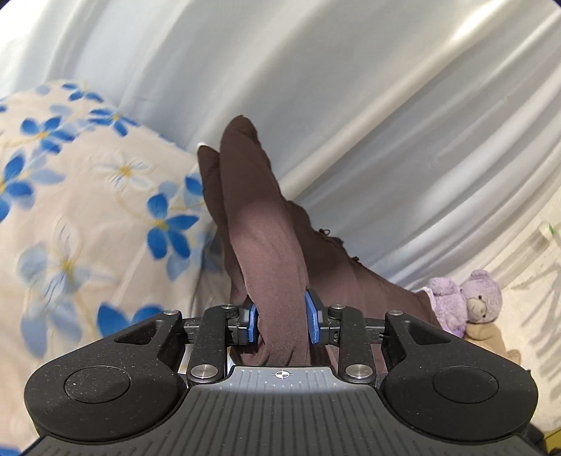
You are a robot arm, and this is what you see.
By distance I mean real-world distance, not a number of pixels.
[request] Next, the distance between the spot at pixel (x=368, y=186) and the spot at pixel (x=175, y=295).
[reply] Around 53 cm
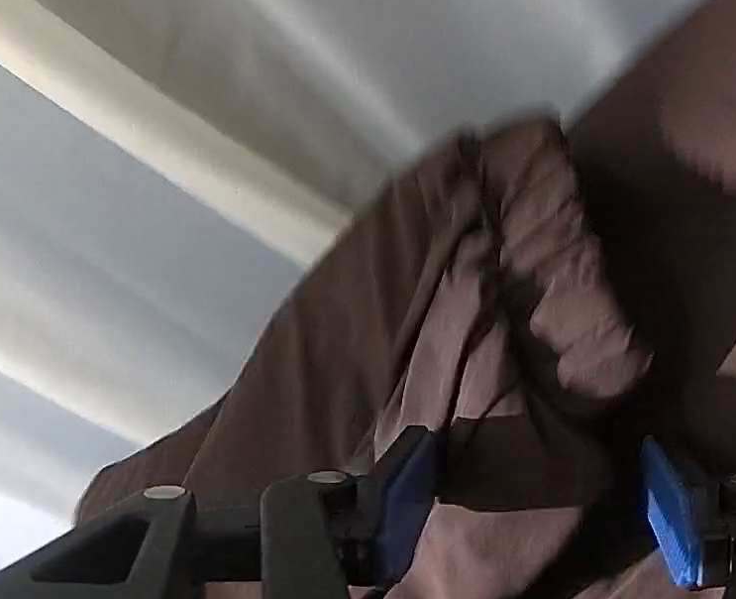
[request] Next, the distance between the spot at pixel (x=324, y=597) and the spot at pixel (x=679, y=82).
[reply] Around 17 cm
